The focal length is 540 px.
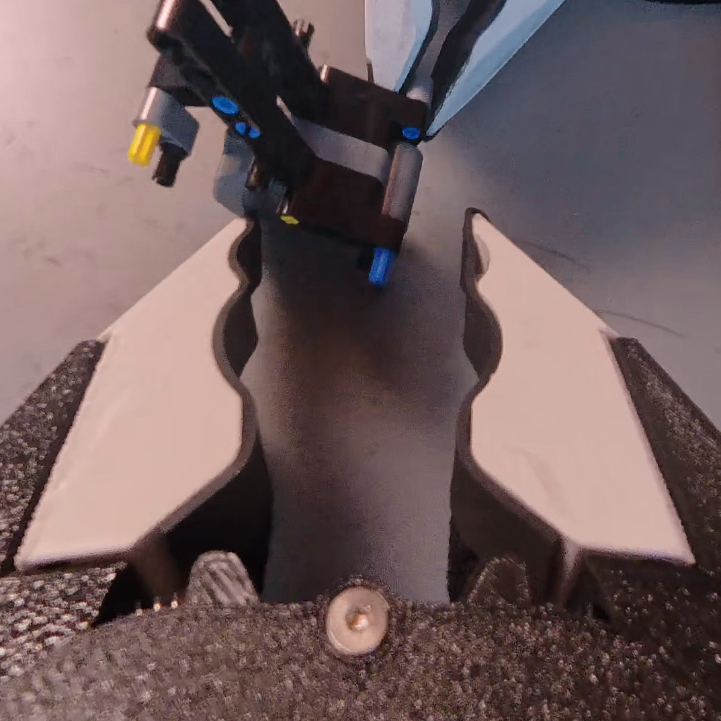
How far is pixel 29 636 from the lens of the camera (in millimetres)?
60

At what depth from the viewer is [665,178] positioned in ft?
0.67

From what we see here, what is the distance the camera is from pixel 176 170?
0.12 metres

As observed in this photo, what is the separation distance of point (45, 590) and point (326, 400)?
0.10 m

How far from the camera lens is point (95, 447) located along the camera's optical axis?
7.7 centimetres

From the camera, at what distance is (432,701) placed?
5.2 centimetres

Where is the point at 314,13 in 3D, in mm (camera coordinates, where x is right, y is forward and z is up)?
(-17, 176, 125)

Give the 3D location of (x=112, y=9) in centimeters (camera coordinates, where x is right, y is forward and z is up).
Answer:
(-7.9, 15.9, 11.3)

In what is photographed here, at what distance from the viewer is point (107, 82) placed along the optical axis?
157 mm

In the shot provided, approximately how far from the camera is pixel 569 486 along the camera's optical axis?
72 millimetres

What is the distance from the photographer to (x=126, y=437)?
0.258 feet

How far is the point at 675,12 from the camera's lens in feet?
0.71

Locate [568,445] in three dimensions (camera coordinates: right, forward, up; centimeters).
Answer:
(2.9, 7.7, -1.1)
